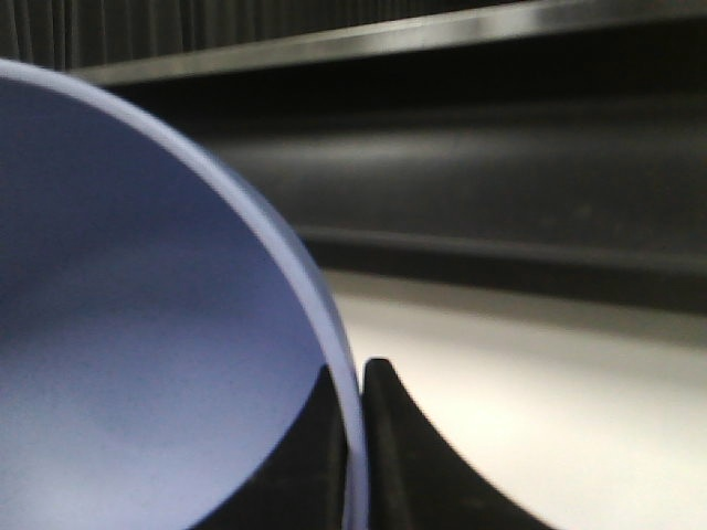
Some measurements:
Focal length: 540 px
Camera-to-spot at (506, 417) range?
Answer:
355mm
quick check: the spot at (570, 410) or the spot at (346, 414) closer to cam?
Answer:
the spot at (346, 414)
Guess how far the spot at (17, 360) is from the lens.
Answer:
148mm
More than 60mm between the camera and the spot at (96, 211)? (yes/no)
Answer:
yes
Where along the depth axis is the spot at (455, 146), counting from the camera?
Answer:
334mm
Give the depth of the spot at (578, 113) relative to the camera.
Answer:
297mm
